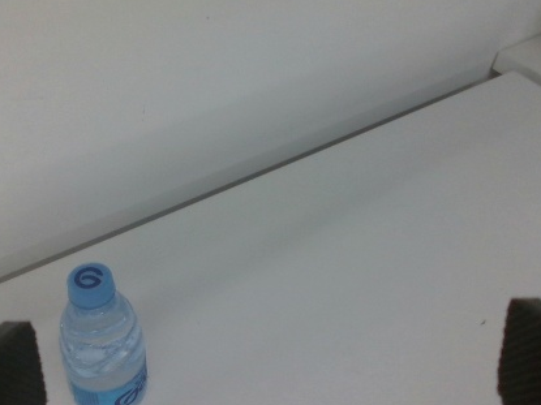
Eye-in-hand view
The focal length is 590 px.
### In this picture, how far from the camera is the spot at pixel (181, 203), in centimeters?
Seen from the camera, the spot at pixel (181, 203) lies at a depth of 77.3 centimeters.

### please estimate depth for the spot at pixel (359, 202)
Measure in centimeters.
The camera sees the spot at pixel (359, 202) at a depth of 72.2 centimeters.

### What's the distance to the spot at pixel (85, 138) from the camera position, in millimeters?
The spot at pixel (85, 138) lies at roughly 620 millimeters from the camera.

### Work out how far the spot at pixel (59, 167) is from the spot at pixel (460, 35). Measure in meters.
The straight-line distance between the spot at pixel (59, 167) and the spot at pixel (460, 35) is 0.616 meters.

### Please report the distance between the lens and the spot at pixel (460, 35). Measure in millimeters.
From where the picture was taken, the spot at pixel (460, 35) is about 899 millimeters away.

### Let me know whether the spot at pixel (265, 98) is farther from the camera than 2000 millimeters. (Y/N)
N

